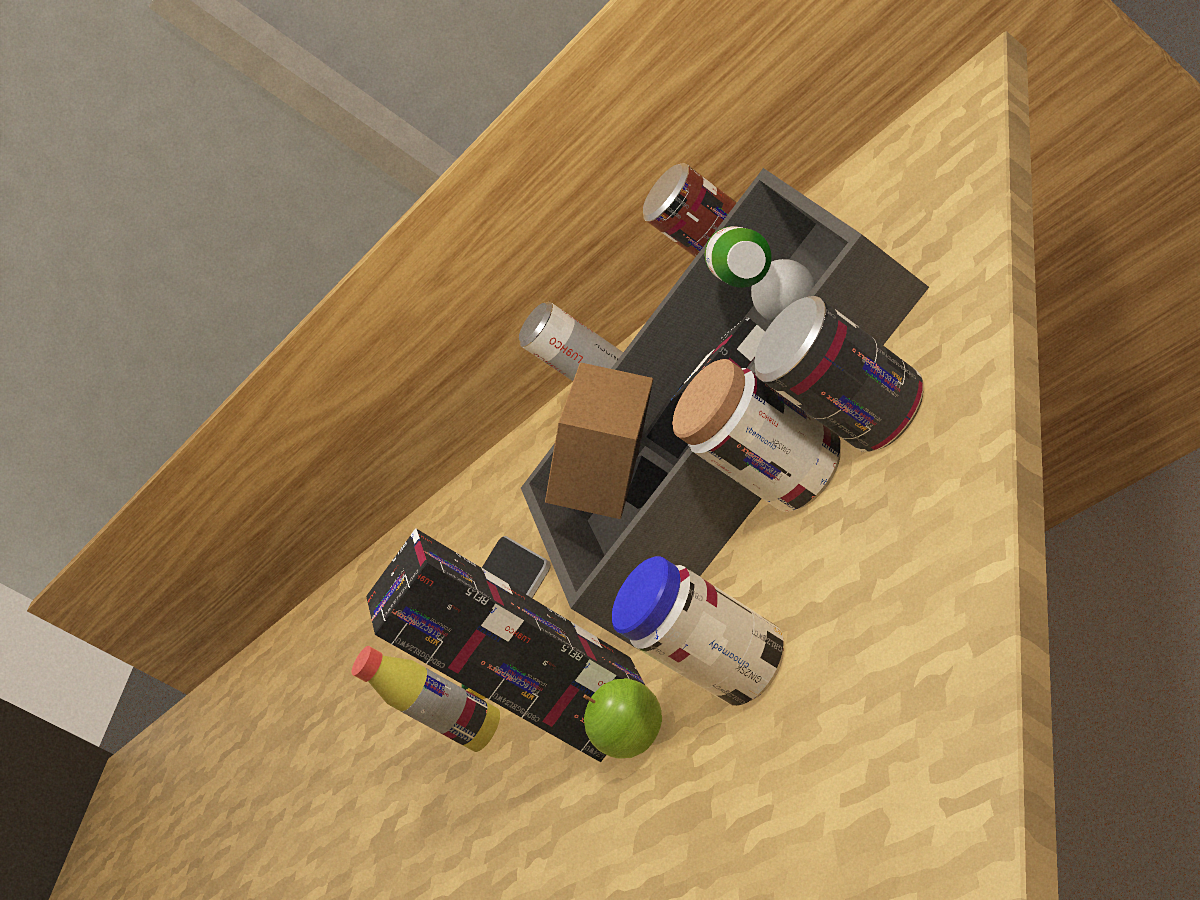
Question: Is it more than 1 m from the camera to the ball @ [781, 287]?
Answer: Yes

Question: camera to the point at [809, 222] distance pls
Answer in m.
Answer: 1.50 m

Question: Where along the depth axis is the jar @ [698, 631], counting from the camera? Answer in m.
Answer: 1.13 m

Question: Estimate how far from the lens the bottle @ [429, 698] is. Answer in m.
Answer: 1.46 m

Question: Which is farther away in this picture, the box @ [493, 638] or the point at [324, 201]?
Answer: The point at [324, 201]

